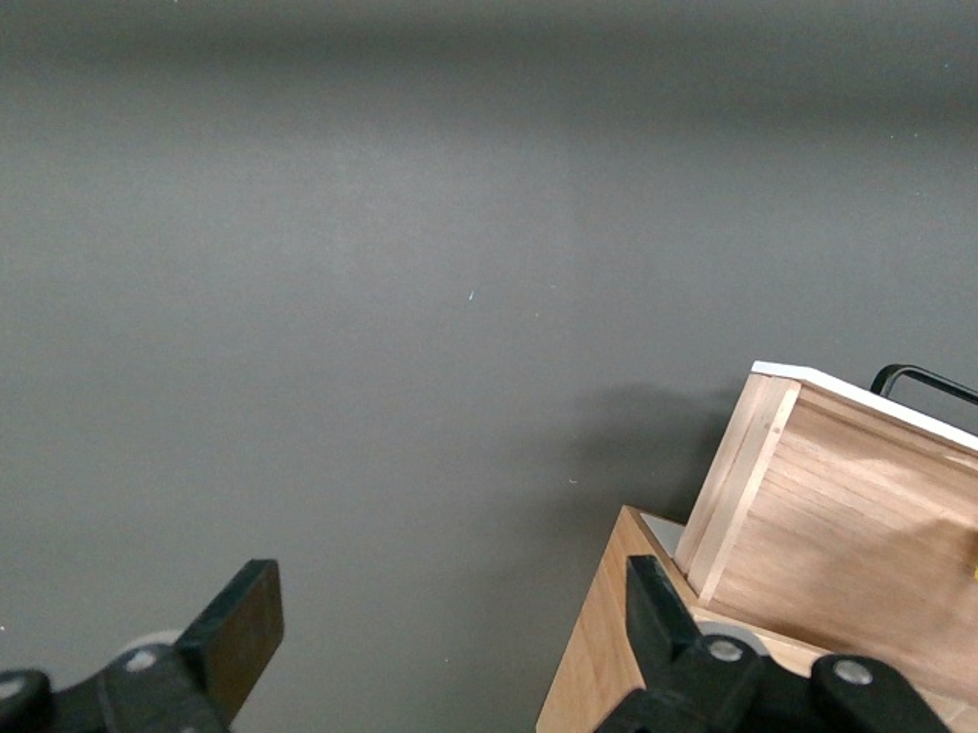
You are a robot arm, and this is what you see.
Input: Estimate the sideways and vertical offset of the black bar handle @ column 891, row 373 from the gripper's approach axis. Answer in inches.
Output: Right by 11.6 in / up by 1.5 in
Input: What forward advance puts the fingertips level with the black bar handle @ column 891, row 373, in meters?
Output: 0.261 m
